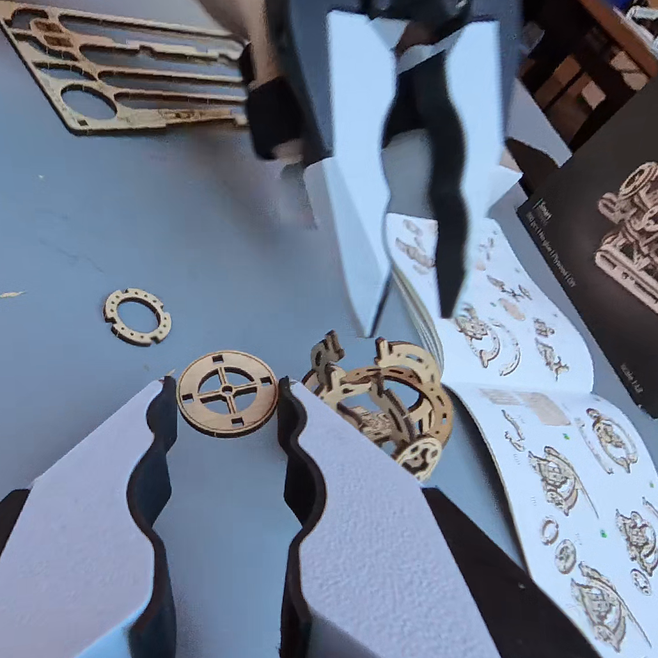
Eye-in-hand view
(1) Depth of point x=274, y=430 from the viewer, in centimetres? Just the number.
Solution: 19.9
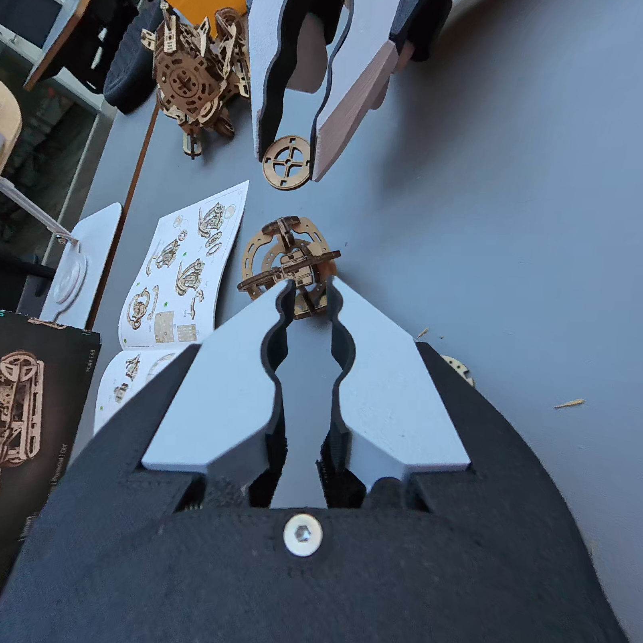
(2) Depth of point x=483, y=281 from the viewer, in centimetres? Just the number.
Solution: 15.2
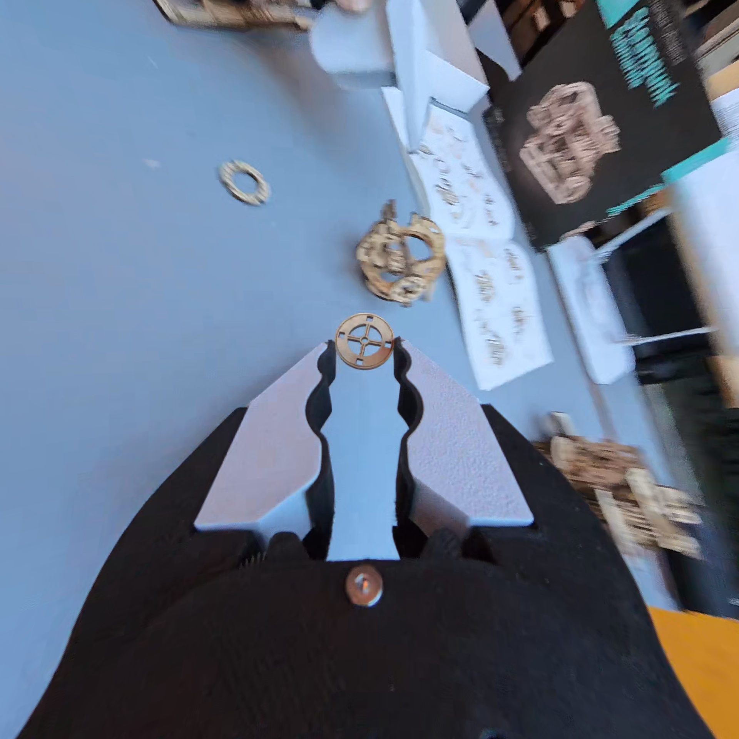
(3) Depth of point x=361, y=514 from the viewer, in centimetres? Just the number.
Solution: 17.8
